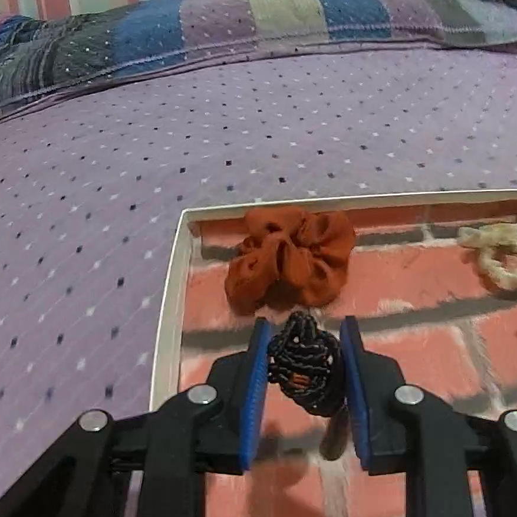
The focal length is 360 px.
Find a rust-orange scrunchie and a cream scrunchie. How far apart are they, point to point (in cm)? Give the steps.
Rust-orange scrunchie: at (290, 263), depth ~ 23.9 cm
Cream scrunchie: at (500, 254), depth ~ 28.2 cm
Offset across the image ~ 17.9 cm
Depth offset = 28.2 - 23.9 = 4.3 cm
Total distance = sqrt(offset across the image**2 + depth offset**2) = sqrt(17.9**2 + 4.3**2) = 18.4 cm
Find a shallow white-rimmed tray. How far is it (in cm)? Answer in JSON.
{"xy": [169, 293], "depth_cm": 23.1}
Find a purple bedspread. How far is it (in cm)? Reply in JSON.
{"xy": [36, 210], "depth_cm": 35.9}
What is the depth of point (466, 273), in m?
0.28
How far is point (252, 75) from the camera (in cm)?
65.5
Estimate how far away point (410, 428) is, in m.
0.07
